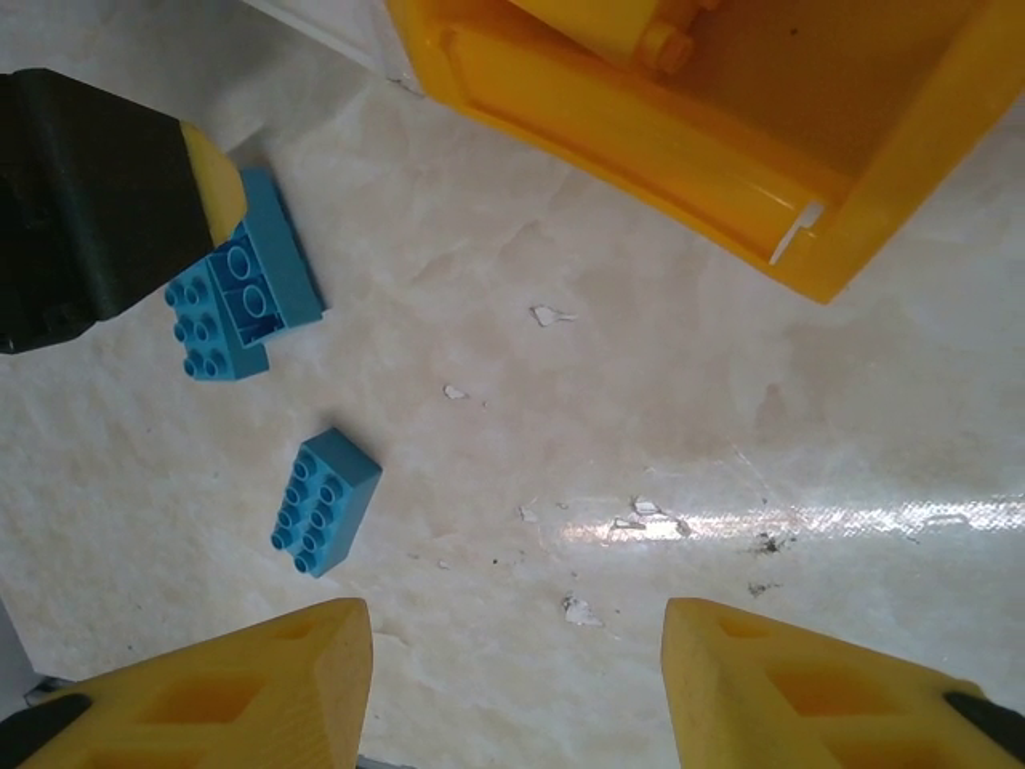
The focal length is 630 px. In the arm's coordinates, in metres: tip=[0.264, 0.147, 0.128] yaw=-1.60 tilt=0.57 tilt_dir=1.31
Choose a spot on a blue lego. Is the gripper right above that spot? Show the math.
Blue lego: pixel (332, 481)
Going straight down, the gripper lands at: (721, 399)
Offset right in the picture: about -0.147 m
Offset up in the picture: about -0.056 m
Picture right, in the arm's axes = (cos(yaw), sin(yaw)) = (cos(-1.60), sin(-1.60)) = (-0.029, -1.000)
Picture up, in the arm's axes = (-sin(yaw), cos(yaw)) = (1.000, -0.029)
Move = offset right * picture right + offset up * picture up = -0.147 * (-0.029, -1.000) + (-0.056) * (1.000, -0.029) = (-0.052, 0.149) m
Goal = tip + move = (0.264, 0.147) + (-0.052, 0.149) = (0.212, 0.296) m
Length of the move = sqrt((-0.052)^2 + 0.149^2) = 0.158 m
Lined up (within 0.02 m)? 0.158 >= 0.02, so no
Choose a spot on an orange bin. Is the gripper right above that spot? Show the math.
Orange bin: pixel (788, 127)
Going straight down, the gripper lands at: (721, 399)
Offset right in the picture: about 0.011 m
Offset up in the picture: about 0.075 m
Picture right, in the arm's axes = (cos(yaw), sin(yaw)) = (cos(-1.60), sin(-1.60)) = (-0.029, -1.000)
Picture up, in the arm's axes = (-sin(yaw), cos(yaw)) = (1.000, -0.029)
Move = offset right * picture right + offset up * picture up = 0.011 * (-0.029, -1.000) + 0.075 * (1.000, -0.029) = (0.075, -0.013) m
Goal = tip + move = (0.264, 0.147) + (0.075, -0.013) = (0.339, 0.134) m
Length of the move = sqrt(0.075^2 + (-0.013)^2) = 0.076 m
Lined up (within 0.02 m)? 0.076 >= 0.02, so no
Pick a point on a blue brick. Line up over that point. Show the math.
Blue brick: pixel (215, 356)
Going straight down, the gripper lands at: (721, 399)
Offset right in the picture: about -0.211 m
Offset up in the picture: about -0.010 m (measured in the arm's xy plane; from this camera angle, the point appears above the landing spot)
Picture right, in the arm's axes = (cos(yaw), sin(yaw)) = (cos(-1.60), sin(-1.60)) = (-0.029, -1.000)
Picture up, in the arm's axes = (-sin(yaw), cos(yaw)) = (1.000, -0.029)
Move = offset right * picture right + offset up * picture up = -0.211 * (-0.029, -1.000) + (-0.010) * (1.000, -0.029) = (-0.004, 0.211) m
Goal = tip + move = (0.264, 0.147) + (-0.004, 0.211) = (0.260, 0.358) m
Length of the move = sqrt((-0.004)^2 + 0.211^2) = 0.211 m
Lined up before the move (within 0.02 m)? 0.211 >= 0.02, so no
